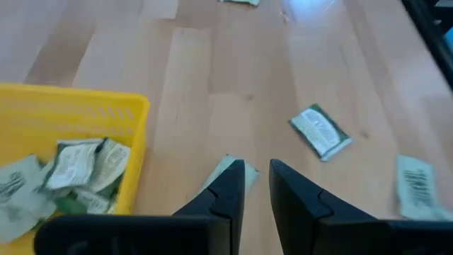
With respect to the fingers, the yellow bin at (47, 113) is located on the left.
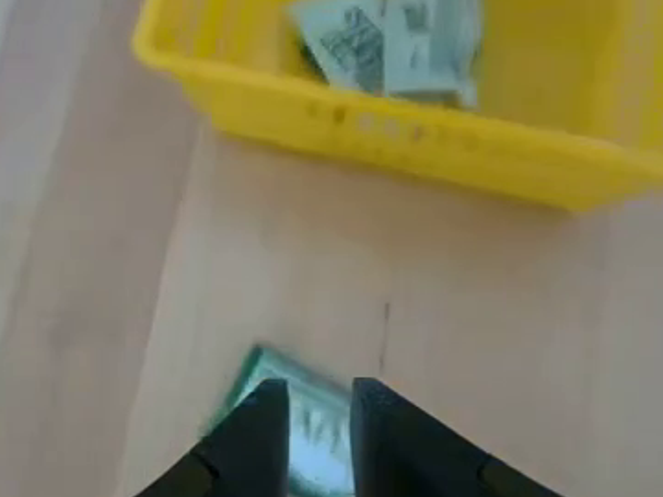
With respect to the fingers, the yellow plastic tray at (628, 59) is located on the right.
